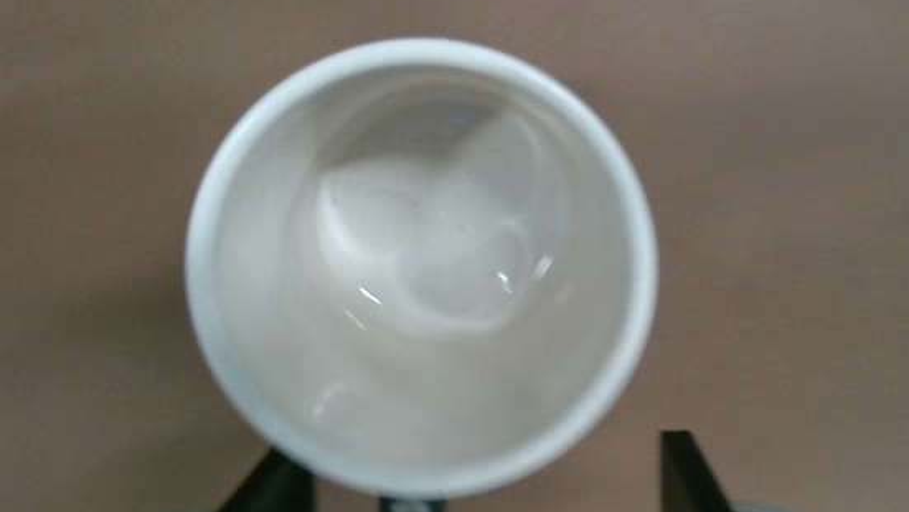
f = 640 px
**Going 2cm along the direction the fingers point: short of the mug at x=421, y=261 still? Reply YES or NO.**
YES.

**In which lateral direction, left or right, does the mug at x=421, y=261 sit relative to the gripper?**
left

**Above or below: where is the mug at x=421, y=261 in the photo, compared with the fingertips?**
Above.

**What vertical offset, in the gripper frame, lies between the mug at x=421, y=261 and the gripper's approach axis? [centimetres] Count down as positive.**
-4.2

